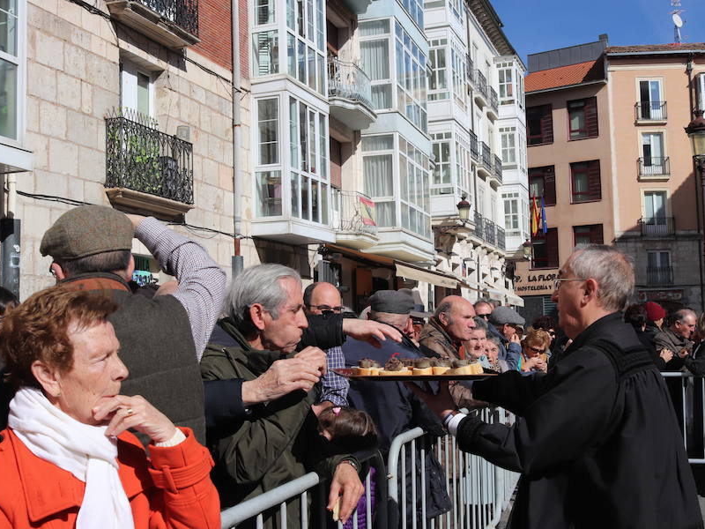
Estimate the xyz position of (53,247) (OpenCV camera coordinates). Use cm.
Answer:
(-102, -6, 264)

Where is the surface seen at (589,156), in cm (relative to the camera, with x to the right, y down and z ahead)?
(1377, -626, 4536)

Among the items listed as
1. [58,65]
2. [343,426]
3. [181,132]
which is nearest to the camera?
[343,426]

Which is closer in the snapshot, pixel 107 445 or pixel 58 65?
pixel 107 445

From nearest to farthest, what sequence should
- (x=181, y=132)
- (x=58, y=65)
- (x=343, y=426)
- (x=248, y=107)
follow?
(x=343, y=426), (x=58, y=65), (x=181, y=132), (x=248, y=107)

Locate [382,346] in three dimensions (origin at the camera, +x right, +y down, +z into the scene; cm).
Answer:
(18, 48, 459)

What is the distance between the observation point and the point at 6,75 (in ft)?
33.8

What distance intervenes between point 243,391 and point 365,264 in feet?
68.5

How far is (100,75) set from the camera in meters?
12.6

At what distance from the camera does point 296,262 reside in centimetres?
1899

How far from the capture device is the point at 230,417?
272 cm

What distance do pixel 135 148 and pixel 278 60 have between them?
214 inches

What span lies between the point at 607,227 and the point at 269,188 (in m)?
31.9

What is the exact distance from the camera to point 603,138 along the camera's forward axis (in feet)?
147

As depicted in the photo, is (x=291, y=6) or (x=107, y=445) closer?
(x=107, y=445)

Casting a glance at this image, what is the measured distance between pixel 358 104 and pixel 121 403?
748 inches

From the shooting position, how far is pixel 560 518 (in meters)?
3.11

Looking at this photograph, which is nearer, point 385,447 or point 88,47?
point 385,447

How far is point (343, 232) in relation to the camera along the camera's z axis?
2036cm

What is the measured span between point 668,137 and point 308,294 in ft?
142

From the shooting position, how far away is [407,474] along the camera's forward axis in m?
4.08

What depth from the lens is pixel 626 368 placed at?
3164 mm

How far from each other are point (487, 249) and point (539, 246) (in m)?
11.5
